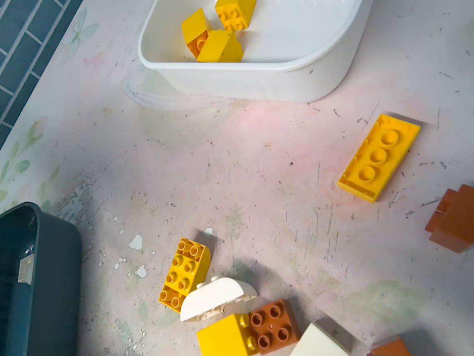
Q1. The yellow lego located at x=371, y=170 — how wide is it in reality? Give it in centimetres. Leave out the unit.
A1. 3.2

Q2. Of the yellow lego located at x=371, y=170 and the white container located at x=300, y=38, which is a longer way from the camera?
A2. white container

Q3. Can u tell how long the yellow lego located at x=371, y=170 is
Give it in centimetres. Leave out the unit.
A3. 6.8

